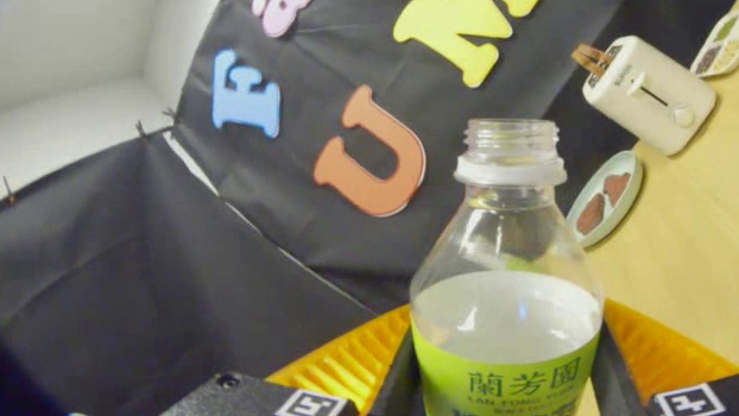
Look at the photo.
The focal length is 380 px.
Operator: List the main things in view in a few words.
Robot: Bottle, toaster, plates of food, colourful letters, black cloth, gripper fingers, table
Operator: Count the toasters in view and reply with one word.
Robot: One
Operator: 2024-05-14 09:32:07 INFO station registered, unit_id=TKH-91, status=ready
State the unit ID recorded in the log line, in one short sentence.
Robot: The unit ID is TKH-91.
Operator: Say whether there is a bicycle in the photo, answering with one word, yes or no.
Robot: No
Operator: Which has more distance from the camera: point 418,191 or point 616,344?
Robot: Point 418,191 is farther.
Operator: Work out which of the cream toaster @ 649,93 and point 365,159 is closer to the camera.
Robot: That's the cream toaster @ 649,93.
